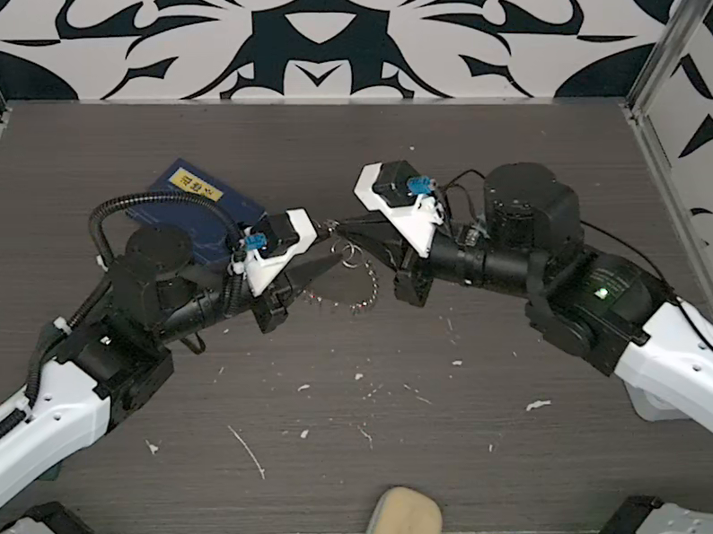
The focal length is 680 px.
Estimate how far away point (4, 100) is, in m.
1.27
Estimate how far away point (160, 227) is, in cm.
58.4
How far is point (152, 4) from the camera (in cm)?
111.8
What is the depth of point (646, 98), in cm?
124.4
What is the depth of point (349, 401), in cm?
89.6
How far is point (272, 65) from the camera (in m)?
1.22
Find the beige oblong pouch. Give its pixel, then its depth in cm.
(403, 529), 75.3 cm
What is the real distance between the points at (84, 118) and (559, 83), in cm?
87.7
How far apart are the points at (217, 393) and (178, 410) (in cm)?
5.5
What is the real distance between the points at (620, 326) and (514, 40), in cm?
77.4
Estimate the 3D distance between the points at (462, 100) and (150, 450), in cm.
79.3
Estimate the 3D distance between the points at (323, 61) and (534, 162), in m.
0.69
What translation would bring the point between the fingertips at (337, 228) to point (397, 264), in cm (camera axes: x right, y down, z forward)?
5.4, 3.1, -4.1
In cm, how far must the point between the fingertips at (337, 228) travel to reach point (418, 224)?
9.8
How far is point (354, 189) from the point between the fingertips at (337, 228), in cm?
10.6
